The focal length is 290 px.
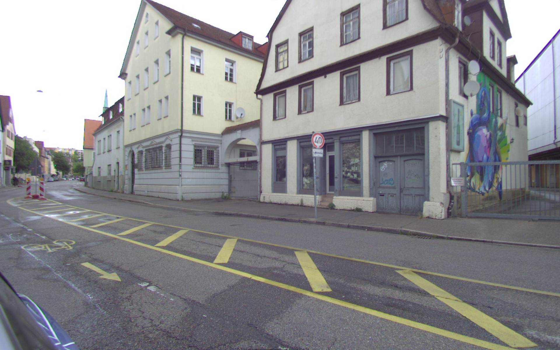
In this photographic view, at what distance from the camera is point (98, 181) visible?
3619 cm

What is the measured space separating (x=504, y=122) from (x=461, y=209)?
868cm

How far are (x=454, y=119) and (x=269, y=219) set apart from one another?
7.97 metres

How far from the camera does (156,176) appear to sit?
71.0ft

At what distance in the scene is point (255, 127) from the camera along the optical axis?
1828 cm

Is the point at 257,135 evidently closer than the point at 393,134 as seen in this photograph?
No

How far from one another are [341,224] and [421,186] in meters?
3.87

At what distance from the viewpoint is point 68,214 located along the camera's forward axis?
12440mm

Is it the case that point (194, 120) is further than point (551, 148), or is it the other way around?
point (551, 148)

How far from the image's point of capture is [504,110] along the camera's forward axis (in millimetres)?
16458

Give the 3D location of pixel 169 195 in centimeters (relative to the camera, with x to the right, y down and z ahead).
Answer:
(-713, 139, 1958)

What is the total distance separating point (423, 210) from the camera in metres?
11.1

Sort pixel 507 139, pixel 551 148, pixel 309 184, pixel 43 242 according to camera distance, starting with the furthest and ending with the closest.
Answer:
pixel 551 148, pixel 507 139, pixel 309 184, pixel 43 242

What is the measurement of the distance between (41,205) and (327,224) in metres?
17.0

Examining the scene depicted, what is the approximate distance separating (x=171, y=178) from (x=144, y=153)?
18.5 feet

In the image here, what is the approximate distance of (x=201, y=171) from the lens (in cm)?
2012

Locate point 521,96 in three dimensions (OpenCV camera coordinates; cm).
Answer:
(1593, -490, 1885)

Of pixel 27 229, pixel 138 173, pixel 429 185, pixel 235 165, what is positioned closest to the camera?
pixel 27 229

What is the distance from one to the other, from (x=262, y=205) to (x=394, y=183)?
7.12m

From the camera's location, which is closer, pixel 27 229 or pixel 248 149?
pixel 27 229

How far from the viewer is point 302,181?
15517 millimetres

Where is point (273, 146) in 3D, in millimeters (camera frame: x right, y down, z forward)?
(-141, -1561, 16968)

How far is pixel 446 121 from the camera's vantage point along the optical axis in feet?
35.5
